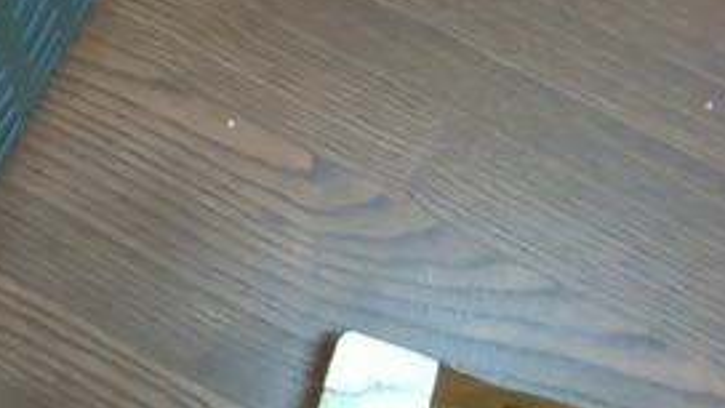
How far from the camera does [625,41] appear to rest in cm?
47.2

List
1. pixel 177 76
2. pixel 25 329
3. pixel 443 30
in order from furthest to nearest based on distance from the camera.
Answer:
pixel 443 30
pixel 177 76
pixel 25 329

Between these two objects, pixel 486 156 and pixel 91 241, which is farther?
pixel 486 156

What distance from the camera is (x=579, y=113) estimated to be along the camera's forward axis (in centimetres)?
45.8

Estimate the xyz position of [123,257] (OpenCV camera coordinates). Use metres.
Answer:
(-0.113, 0.025, 0.398)

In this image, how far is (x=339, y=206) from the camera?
0.424 metres

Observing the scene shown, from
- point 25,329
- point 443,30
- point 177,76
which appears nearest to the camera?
point 25,329

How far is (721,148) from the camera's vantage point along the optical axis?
0.468 metres

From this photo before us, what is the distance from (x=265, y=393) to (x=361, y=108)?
0.147m

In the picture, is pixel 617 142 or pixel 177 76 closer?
pixel 177 76

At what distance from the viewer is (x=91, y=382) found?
38.3 cm

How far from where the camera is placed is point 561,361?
0.428m

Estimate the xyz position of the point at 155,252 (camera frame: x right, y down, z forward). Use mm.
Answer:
(-98, 23, 402)

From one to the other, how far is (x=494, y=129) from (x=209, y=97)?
142 millimetres

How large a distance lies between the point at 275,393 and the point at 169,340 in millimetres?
55

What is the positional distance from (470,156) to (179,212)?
14.5 centimetres

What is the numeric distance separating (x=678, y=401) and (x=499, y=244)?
0.355ft

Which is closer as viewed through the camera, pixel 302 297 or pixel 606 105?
pixel 302 297

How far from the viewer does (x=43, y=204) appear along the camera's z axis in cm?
39.6

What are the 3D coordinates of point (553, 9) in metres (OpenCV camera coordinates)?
(0.094, -0.099, 0.469)

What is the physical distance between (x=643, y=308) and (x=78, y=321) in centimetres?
26.8

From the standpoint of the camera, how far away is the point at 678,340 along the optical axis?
44.1 cm

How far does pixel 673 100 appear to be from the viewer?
1.538 feet
